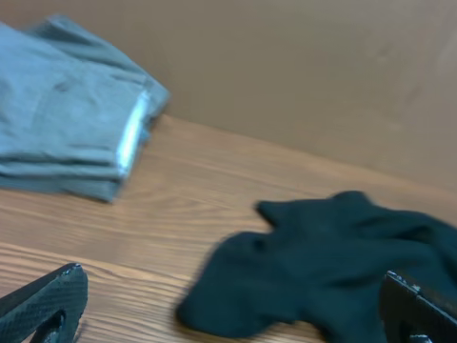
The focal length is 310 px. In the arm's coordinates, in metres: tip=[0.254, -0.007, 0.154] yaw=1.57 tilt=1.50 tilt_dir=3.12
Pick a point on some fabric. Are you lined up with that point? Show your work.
Fabric: pixel (298, 272)
Going straight down, the gripper lands: below the image
Offset right in the image ≈ 0.101 m
Offset up in the image ≈ 0.138 m
Image right, in the arm's axes = (cos(yaw), sin(yaw)) = (cos(1.57), sin(1.57)) = (0.001, 1.000)
Image up, in the arm's axes = (-sin(yaw), cos(yaw)) = (-1.000, 0.001)
Move = offset right × image right + offset up × image up = 0.101 × (0.001, 1.000) + 0.138 × (-1.000, 0.001) = (-0.138, 0.101) m
New position = tip + move = (0.254, -0.007) + (-0.138, 0.101) = (0.116, 0.094) m
Length of the move = √((-0.138)² + 0.101²) = 0.171 m
Lined up (within 0.02 m)? 0.171 ≥ 0.02, so no
